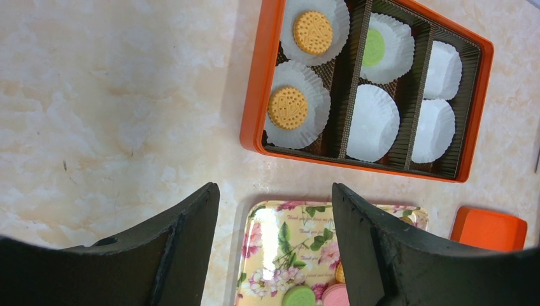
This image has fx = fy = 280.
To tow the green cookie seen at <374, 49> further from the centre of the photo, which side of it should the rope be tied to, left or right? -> Right
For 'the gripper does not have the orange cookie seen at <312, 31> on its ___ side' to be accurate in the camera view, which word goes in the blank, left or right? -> Left
